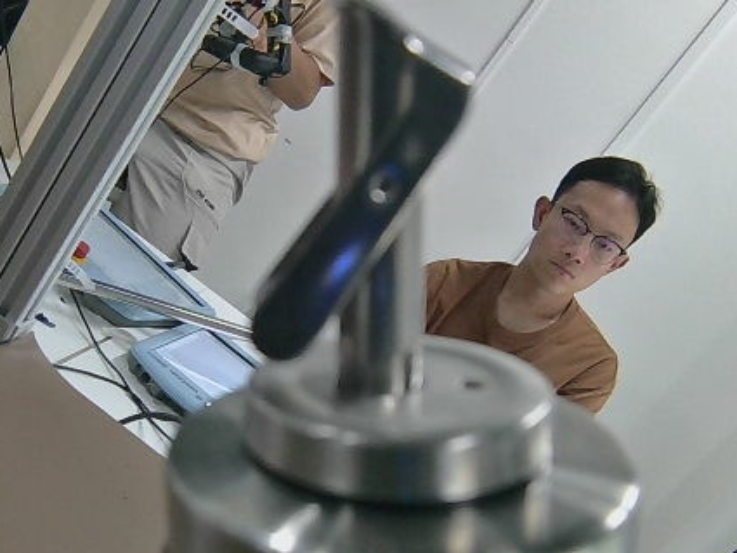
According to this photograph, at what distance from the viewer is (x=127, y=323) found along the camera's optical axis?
0.984 metres

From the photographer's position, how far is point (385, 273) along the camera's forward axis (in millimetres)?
165

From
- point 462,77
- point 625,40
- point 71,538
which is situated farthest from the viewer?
point 625,40

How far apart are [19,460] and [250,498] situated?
0.433m

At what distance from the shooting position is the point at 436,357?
0.637 ft

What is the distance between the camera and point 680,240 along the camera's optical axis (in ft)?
7.890

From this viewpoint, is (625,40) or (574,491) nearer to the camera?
(574,491)

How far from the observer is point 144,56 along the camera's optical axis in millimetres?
558

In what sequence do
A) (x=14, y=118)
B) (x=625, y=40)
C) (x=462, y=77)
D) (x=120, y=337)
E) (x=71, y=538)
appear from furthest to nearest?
(x=625, y=40)
(x=14, y=118)
(x=120, y=337)
(x=71, y=538)
(x=462, y=77)

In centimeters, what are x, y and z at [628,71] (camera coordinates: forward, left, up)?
(233.6, -71.5, 56.3)

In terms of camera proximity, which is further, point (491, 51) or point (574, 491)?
point (491, 51)

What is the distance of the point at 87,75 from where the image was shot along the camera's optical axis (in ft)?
1.852

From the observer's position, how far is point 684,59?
231.4cm

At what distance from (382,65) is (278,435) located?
7.5 centimetres

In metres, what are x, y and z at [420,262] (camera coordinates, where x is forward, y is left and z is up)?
(0.169, -0.011, 0.003)

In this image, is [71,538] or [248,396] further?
[71,538]

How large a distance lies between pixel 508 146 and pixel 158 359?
1.681m

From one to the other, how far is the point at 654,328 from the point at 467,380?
95.75 inches

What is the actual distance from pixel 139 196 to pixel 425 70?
1502 millimetres

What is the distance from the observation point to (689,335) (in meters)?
2.452

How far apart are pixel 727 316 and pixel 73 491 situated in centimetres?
226.7

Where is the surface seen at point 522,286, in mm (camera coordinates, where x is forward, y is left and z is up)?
(1581, -295, -21)

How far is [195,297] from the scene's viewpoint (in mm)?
1160
